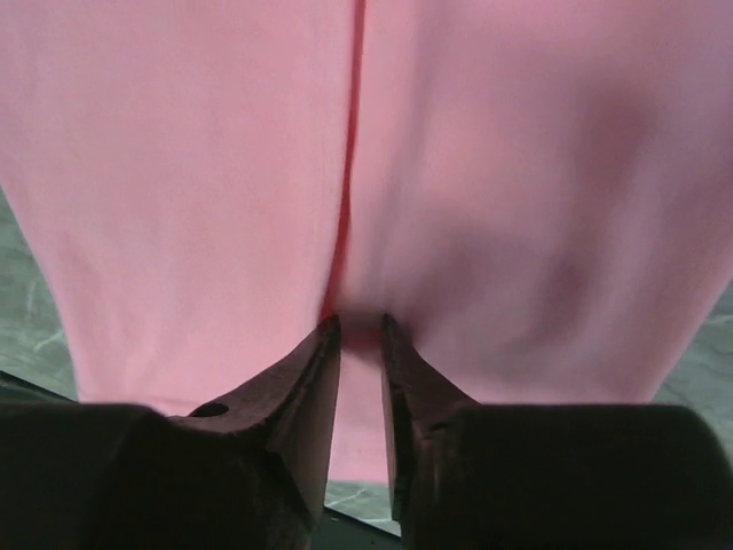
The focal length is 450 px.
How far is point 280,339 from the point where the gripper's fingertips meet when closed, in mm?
33

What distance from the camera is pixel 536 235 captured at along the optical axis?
12.1 centimetres

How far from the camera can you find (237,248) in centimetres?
14.4

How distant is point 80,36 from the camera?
114 millimetres

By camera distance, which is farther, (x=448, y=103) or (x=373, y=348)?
(x=373, y=348)

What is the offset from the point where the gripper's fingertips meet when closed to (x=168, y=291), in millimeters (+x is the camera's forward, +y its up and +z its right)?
(12, 12, -69)

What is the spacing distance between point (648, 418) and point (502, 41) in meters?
0.088

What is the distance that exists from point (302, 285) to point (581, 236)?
0.084m

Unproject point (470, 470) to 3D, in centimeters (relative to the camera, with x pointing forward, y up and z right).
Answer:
(3.1, -1.4, 0.7)

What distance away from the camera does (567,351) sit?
14.1cm

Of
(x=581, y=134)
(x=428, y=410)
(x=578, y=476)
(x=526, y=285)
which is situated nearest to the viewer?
(x=578, y=476)

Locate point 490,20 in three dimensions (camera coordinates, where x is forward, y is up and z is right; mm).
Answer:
(95, 54, 24)

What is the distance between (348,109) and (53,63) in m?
0.082

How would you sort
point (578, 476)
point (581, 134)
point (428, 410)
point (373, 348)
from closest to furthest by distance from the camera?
point (578, 476) < point (428, 410) < point (581, 134) < point (373, 348)

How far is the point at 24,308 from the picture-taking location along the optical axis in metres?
0.187

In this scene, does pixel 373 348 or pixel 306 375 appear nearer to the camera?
pixel 306 375

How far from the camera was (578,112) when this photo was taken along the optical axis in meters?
0.102

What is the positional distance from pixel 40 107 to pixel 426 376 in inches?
5.22

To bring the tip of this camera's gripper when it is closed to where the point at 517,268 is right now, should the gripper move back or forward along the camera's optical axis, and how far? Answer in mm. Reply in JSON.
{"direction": "back", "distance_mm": 21}

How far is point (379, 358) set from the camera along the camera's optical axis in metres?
0.159

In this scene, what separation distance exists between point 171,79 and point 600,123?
0.107 metres

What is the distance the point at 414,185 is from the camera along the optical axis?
0.391ft

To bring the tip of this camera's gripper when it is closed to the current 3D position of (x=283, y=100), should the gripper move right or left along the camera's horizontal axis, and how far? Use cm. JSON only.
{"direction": "left", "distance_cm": 1.8}

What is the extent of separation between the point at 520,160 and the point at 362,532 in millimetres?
218

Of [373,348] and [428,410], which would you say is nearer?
[428,410]

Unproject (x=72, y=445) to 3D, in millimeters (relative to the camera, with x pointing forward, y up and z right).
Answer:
(32, -12, -22)

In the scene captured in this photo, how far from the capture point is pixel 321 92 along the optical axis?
0.110 metres
